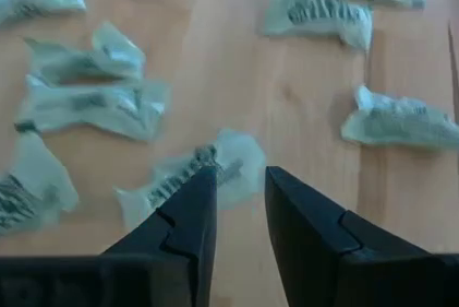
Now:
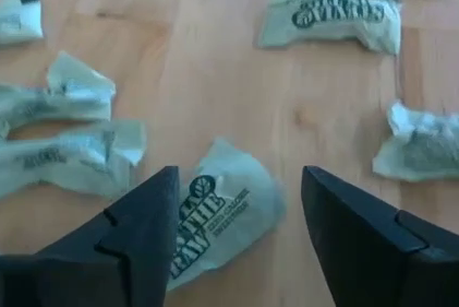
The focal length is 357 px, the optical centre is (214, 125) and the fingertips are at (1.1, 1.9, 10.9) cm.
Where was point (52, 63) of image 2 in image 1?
[95, 31]
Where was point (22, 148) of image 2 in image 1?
[74, 92]
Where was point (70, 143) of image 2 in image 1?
[110, 94]
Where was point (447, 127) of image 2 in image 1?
[398, 106]
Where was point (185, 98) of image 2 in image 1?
[199, 69]
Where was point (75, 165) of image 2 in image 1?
[114, 111]
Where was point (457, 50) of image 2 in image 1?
[413, 51]
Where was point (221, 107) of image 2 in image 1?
[227, 78]
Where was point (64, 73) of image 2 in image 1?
[106, 39]
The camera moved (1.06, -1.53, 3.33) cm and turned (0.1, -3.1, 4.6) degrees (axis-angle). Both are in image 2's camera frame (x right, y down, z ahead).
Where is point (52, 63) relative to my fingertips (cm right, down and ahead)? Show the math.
Same point in image 1: (95, 31)
Lens distortion: small
Corrected for the turn = (95, 31) rotated by (-0.1, 3.1, -4.6) degrees = (109, 42)
Parallax in x = 109 - 52 = 57 px
Pixels from centre = 109 - 214 = -105 px
Depth = (focal length * move right - pixels from centre * move ahead) / parallax = (357 * 1.06 - (-105) * 3.33) / 57 = (378.42 - (-349.65)) / 57 = 728.07 / 57 = 12.8 cm
Right of the camera = (x - centre x) * depth / focal length = (52 - 214) * 12.8 / 357 = -5.8 cm
Down from the camera = (y - centre y) * depth / focal length = (63 - 125) * 12.8 / 357 = -2.2 cm
Offset = (right, down, depth) - fingertips = (-5.8, -2.2, 12.8) - (1.1, 1.9, 10.9) = (-6.9, -4.1, 1.9) cm
Would the fingertips close on that exact spot? no
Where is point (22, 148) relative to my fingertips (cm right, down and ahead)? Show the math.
Same point in image 1: (74, 92)
Lens distortion: small
Corrected for the turn = (74, 92) rotated by (-0.1, 3.1, -4.6) degrees = (94, 104)
Parallax in x = 94 - 22 = 72 px
Pixels from centre = 94 - 214 = -120 px
Depth = (focal length * move right - pixels from centre * move ahead) / parallax = (357 * 1.06 - (-120) * 3.33) / 72 = (378.42 - (-399.6)) / 72 = 778.02 / 72 = 10.8 cm
Right of the camera = (x - centre x) * depth / focal length = (22 - 214) * 10.8 / 357 = -5.8 cm
Down from the camera = (y - centre y) * depth / focal length = (148 - 125) * 10.8 / 357 = 0.7 cm
Offset = (right, down, depth) - fingertips = (-5.8, 0.7, 10.8) - (1.1, 1.9, 10.9) = (-6.9, -1.2, -0.1) cm
Would the fingertips close on that exact spot? no
